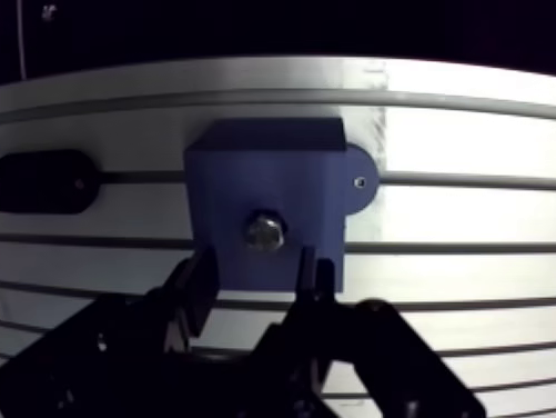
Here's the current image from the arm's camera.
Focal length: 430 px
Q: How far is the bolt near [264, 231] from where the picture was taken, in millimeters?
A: The camera is 192 mm from the bolt near [264, 231].
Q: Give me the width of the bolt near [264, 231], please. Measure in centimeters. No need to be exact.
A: About 2 cm, judging by the image.
